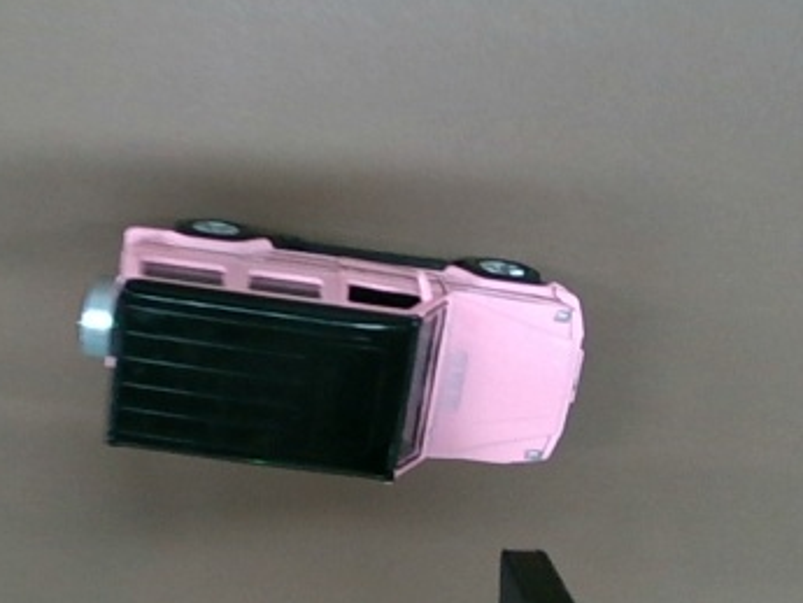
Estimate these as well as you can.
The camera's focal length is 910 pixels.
fingertips to the toy at (334, 376) along approach axis - 5 cm
the toy at (334, 376) offset left or right of the fingertips - right by 2 cm
fingers-to-toy at (334, 376) vertical offset, tool frame - up by 2 cm
